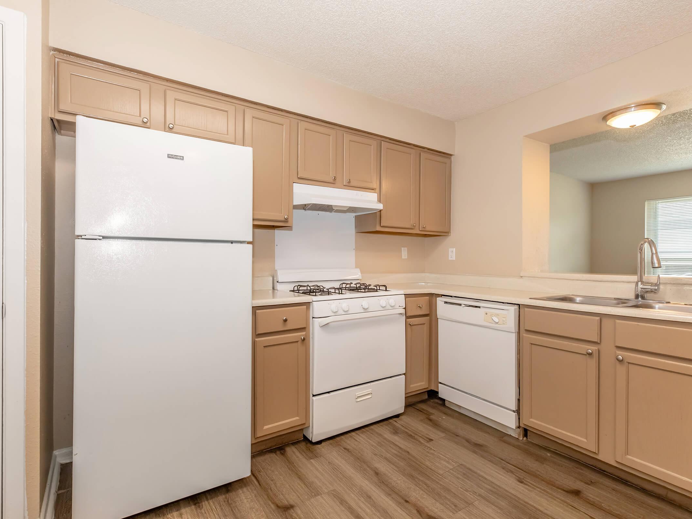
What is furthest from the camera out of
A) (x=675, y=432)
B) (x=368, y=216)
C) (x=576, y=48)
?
(x=368, y=216)

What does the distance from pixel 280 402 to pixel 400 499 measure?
33.1 inches

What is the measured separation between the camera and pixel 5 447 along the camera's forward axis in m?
1.34

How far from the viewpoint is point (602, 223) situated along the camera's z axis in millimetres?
6247

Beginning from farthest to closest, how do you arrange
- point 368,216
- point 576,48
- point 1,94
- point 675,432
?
point 368,216, point 576,48, point 675,432, point 1,94

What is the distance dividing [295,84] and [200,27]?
674mm

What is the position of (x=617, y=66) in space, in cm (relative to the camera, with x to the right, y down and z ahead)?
(179, -128, 237)

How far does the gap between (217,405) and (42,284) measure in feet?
3.16

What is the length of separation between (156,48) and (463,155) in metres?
2.64

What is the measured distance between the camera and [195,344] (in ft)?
5.65

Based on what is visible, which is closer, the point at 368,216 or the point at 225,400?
the point at 225,400

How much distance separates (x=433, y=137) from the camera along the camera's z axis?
333cm

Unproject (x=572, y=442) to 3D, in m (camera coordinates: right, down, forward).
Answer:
(1.31, 1.06, 2.07)

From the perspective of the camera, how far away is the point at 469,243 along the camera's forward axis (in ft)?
11.0

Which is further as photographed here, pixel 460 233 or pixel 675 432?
pixel 460 233

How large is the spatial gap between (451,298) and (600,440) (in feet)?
3.97

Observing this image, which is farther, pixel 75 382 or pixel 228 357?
pixel 228 357

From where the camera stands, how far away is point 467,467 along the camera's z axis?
79.6 inches

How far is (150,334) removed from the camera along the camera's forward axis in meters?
1.62

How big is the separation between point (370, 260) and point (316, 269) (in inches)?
24.7

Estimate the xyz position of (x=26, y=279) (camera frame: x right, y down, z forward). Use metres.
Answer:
(-1.27, 0.08, 1.39)

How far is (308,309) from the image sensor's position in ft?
7.47

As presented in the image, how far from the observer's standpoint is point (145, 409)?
1.60 m
